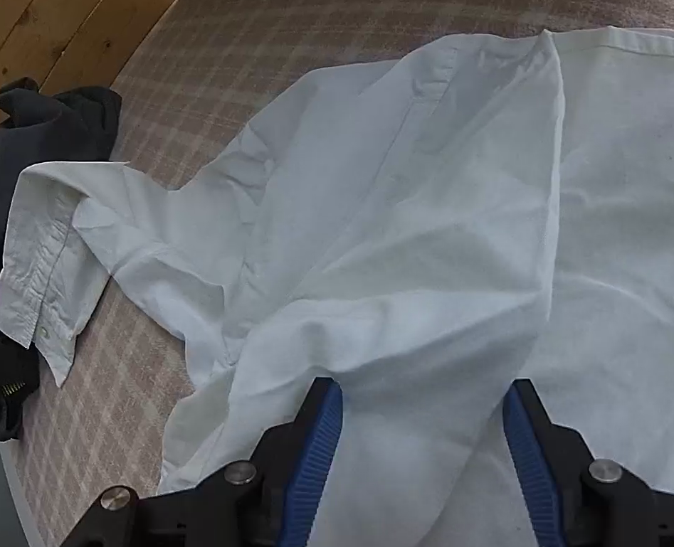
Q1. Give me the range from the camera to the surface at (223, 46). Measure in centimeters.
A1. Its depth is about 31.5 centimeters.

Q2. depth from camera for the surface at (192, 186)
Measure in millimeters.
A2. The surface at (192, 186) sits about 250 millimeters away.

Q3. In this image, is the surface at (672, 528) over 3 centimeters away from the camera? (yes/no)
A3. yes

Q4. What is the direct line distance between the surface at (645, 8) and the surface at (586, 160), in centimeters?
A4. The distance is about 10.0 centimeters.

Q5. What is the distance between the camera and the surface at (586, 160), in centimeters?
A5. It's roughly 12.1 centimeters from the lens.

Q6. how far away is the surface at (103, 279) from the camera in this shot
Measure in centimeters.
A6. The surface at (103, 279) sits about 29.5 centimeters away.

